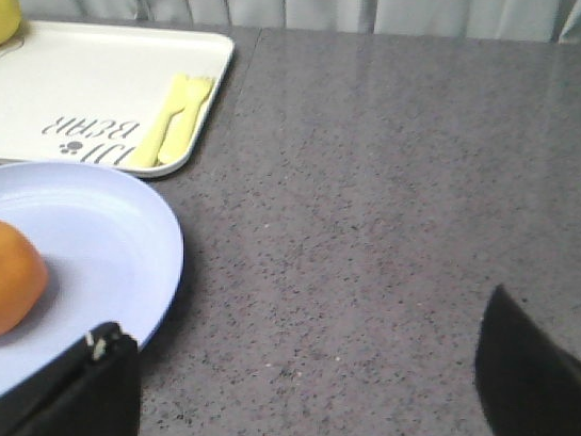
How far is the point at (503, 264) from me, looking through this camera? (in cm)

37.8

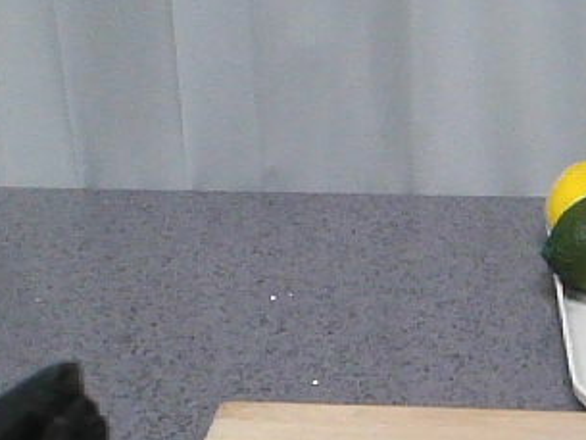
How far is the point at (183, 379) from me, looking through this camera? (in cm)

53.3

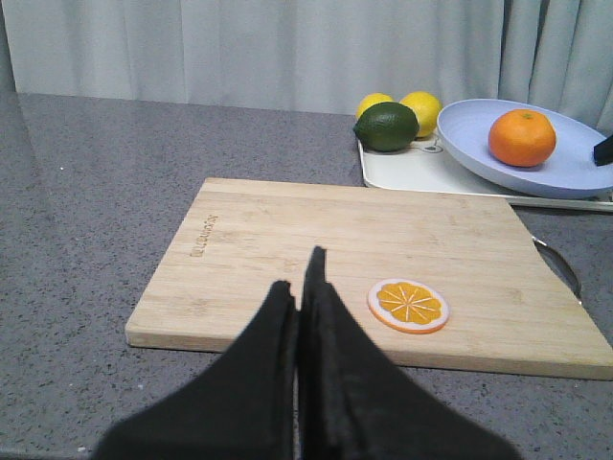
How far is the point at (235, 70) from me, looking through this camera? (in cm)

78.2

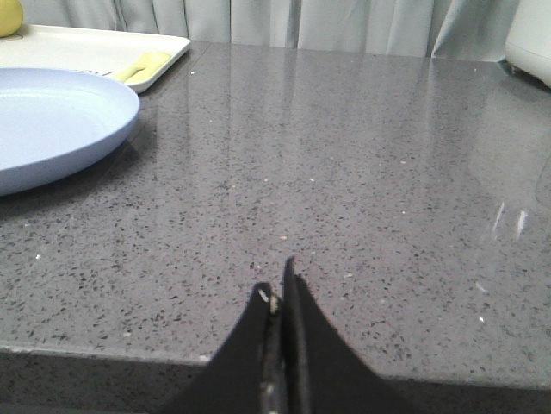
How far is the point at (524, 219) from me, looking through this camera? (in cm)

28.9

